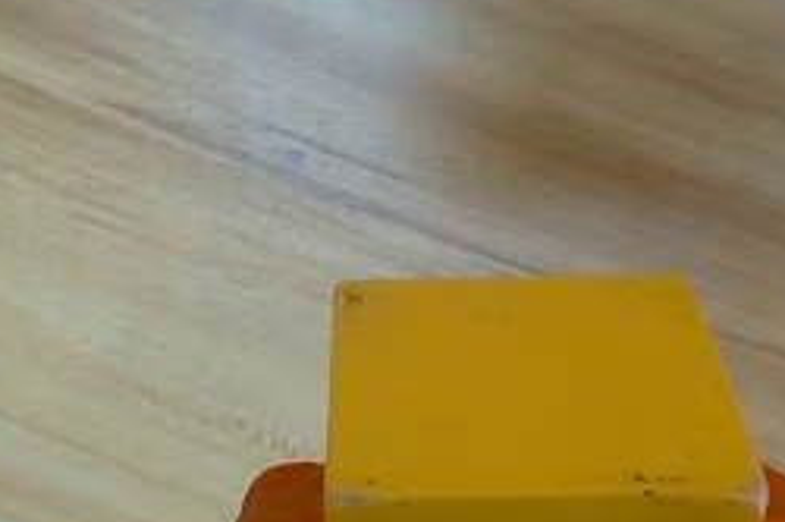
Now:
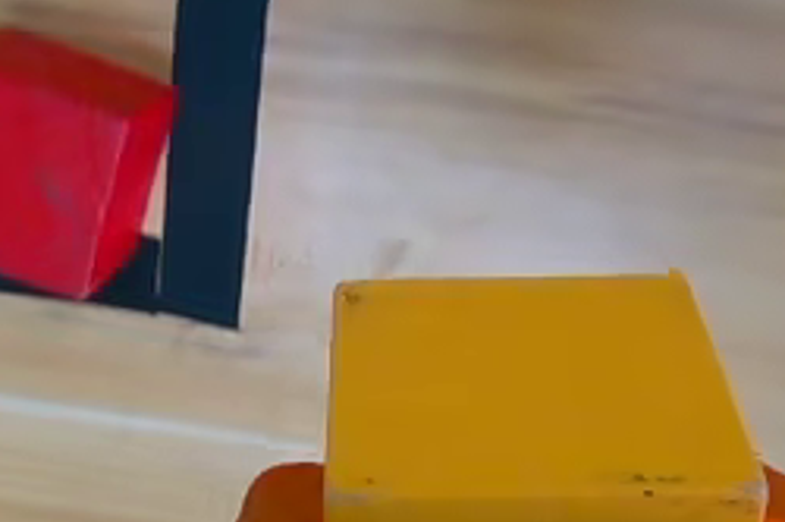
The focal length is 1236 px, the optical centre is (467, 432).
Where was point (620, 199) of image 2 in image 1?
[139, 238]
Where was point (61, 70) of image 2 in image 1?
out of view
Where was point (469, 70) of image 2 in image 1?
out of view
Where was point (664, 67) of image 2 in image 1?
[205, 85]
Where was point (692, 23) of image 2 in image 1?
[246, 37]
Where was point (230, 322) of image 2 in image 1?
out of view
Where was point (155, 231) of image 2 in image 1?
out of view
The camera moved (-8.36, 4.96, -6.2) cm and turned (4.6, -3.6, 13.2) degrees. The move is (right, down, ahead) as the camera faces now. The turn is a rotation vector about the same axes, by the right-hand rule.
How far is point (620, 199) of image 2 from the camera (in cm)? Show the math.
In image 1: (139, 238)
Lens distortion: small
With the camera's turn undone = (139, 238) rotated by (-4.6, 3.6, -13.2) degrees = (199, 409)
Shift in x = 199 - 620 = -421 px
Pixels from centre = 199 - 467 = -268 px
Depth = (focal length · move right - pixels from centre · move ahead) / shift = (1236 · (-8.36) - (-268) · (-6.2)) / (-421) = (-10332.96 - 1661.6) / (-421) = -11994.56 / (-421) = 28.5 cm
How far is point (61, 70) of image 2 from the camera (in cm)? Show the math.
In image 1: out of view, so can't triangulate
Depth by eye ≈ 25.3 cm
